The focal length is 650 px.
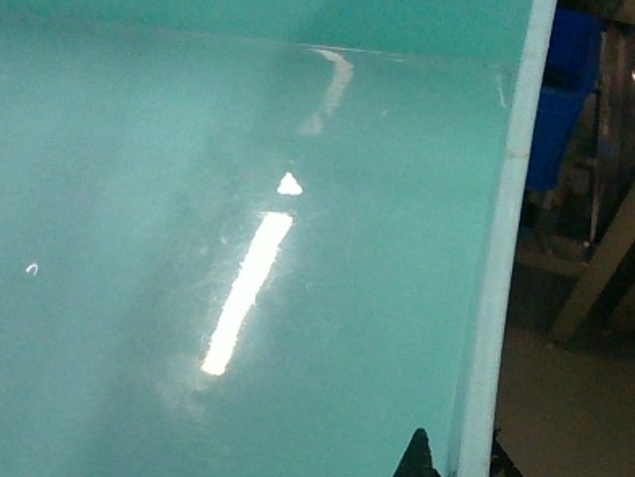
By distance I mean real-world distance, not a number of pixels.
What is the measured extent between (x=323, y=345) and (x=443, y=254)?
0.151 feet

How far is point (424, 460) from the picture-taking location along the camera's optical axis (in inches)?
3.27

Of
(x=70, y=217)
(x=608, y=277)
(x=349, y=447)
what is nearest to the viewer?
(x=349, y=447)

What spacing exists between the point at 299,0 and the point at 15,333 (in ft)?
0.469

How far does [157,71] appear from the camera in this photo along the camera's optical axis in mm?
252

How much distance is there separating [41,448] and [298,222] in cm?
10.3

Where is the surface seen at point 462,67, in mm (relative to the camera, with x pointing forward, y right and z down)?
(226, 50, -59)

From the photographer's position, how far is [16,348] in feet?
0.702

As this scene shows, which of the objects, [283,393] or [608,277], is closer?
[283,393]

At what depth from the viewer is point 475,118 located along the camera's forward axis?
0.217 meters

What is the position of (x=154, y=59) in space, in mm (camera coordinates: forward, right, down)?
(255, -59, -65)

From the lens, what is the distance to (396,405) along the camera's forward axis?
18.1cm

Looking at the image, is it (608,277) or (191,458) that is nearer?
(191,458)

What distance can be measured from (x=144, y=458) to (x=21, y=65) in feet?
0.529

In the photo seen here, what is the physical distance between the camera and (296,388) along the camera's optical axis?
18.9cm

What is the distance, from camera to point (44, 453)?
196 millimetres

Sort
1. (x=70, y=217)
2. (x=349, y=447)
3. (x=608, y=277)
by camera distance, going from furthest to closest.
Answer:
(x=608, y=277) → (x=70, y=217) → (x=349, y=447)

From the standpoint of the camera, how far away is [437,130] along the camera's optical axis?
0.219m

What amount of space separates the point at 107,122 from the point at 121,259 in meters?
0.056

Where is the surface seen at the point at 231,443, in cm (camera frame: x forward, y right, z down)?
(18.6, -2.4, 5.9)

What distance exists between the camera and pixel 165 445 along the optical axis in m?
0.190

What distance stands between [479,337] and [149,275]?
14.9 centimetres

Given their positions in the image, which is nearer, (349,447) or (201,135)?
(349,447)
